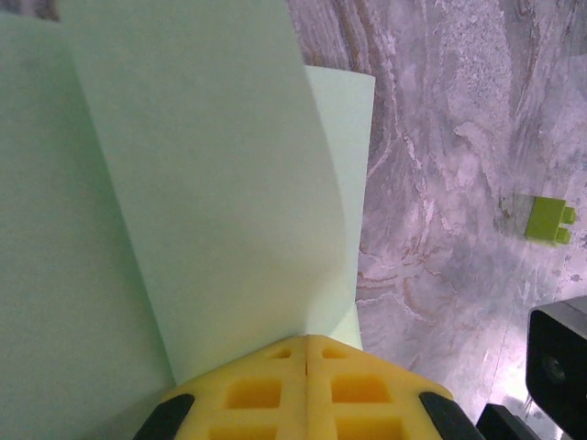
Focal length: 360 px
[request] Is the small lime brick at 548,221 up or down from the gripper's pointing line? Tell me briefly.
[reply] Shift down.
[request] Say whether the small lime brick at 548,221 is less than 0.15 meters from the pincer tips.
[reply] no
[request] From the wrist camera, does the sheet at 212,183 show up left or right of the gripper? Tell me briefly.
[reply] For the sheet at 212,183, it's left.
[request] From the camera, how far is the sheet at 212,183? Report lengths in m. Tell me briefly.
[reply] Maybe 0.06 meters.
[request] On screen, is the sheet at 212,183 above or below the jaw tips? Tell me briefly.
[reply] In the image, the sheet at 212,183 is above the jaw tips.
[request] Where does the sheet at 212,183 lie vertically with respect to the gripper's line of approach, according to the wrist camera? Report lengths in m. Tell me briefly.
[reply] The sheet at 212,183 is 0.05 meters up.
